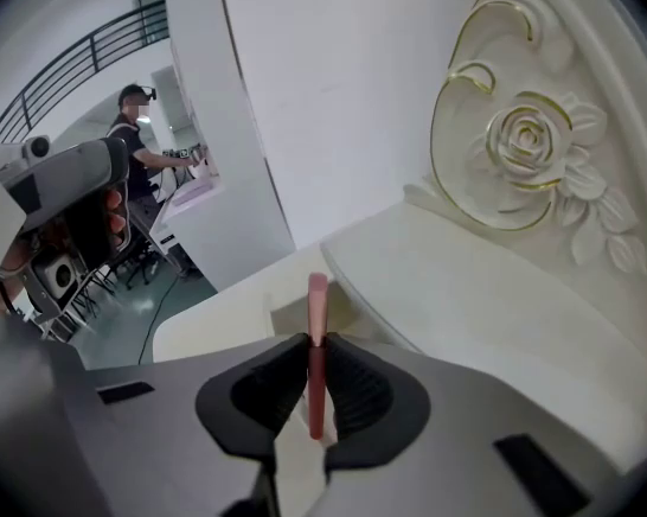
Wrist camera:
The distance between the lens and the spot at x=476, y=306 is 0.10 m.
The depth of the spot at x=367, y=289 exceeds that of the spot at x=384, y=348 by 0.04 m.
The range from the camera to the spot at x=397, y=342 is 0.10 m.
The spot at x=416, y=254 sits 0.15 m from the camera.
